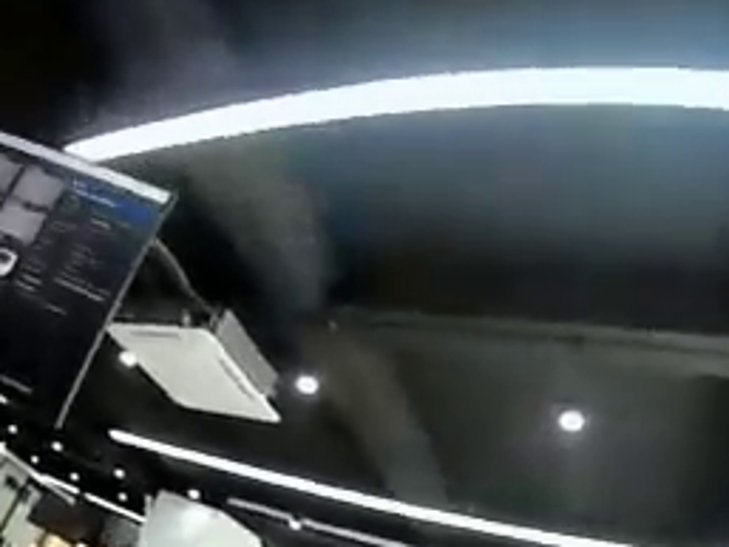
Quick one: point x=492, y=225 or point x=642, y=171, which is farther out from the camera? Probably point x=492, y=225.
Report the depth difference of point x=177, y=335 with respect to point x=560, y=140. The gap is 1.00m.
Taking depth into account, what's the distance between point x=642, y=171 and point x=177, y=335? The distance is about 2.51m.
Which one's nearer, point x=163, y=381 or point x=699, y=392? Point x=699, y=392.
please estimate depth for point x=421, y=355 3.31m from the camera.
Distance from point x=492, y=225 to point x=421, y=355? Estimated: 0.98m.
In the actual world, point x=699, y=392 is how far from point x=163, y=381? I'd say 3.28m.
